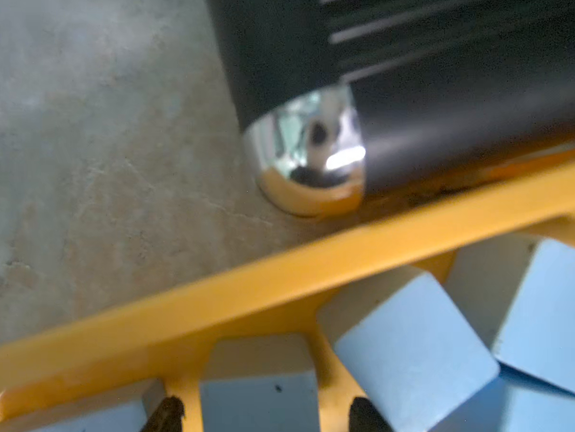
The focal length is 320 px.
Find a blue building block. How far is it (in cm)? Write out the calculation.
Location: (557, 309)
Opposite edges: (518, 369), (569, 246)
Span in the image = √((569 - 518)² + (369 - 246)²) = 133 px
Actual span ≈ 3.0 cm
Depth = focal length · actual span / span in the image = 320 · 3.0 / 133 = 7.2 cm
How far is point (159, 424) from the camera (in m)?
0.081
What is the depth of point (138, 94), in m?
0.109
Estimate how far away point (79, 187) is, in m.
0.111
